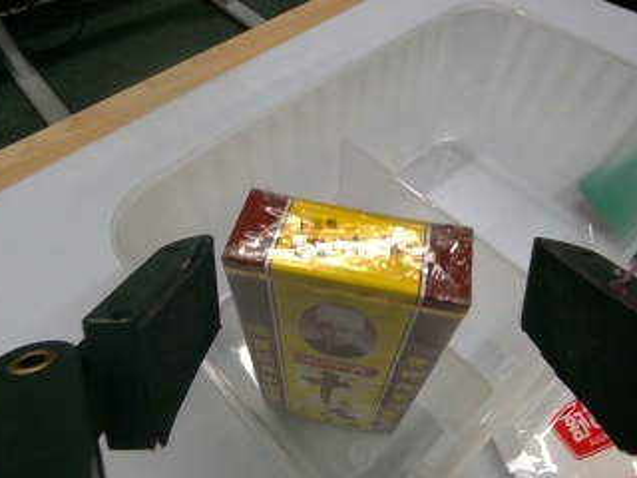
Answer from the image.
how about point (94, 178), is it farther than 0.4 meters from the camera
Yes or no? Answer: No.
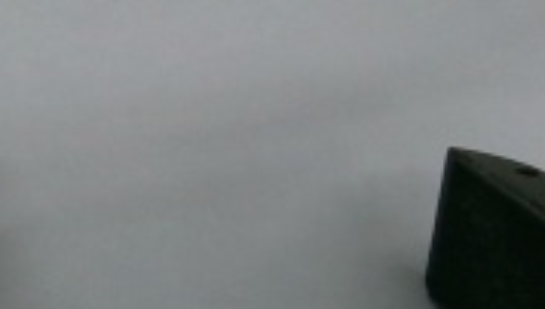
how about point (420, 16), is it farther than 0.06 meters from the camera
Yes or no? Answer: Yes.
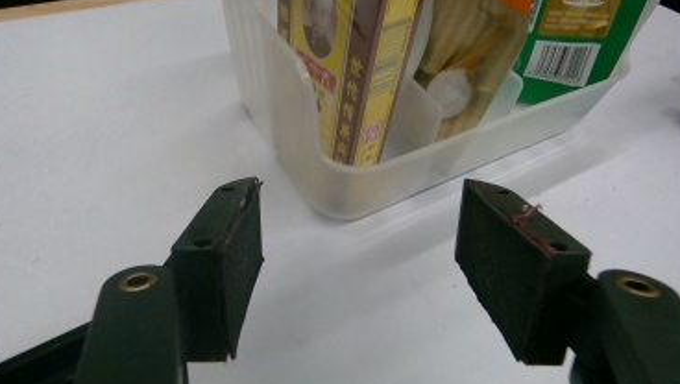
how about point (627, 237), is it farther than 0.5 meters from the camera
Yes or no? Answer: No.
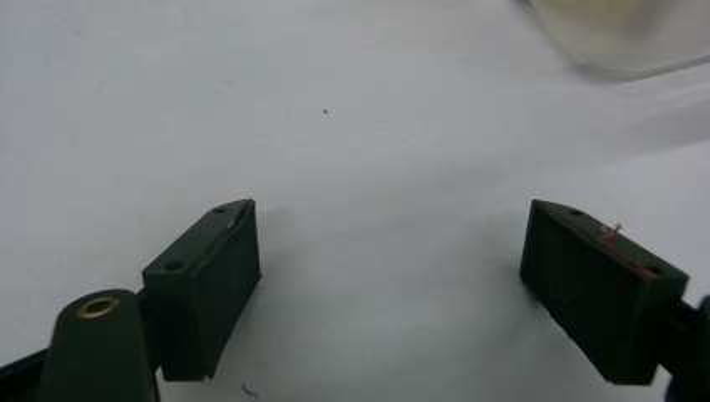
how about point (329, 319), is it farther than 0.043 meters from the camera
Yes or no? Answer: Yes.
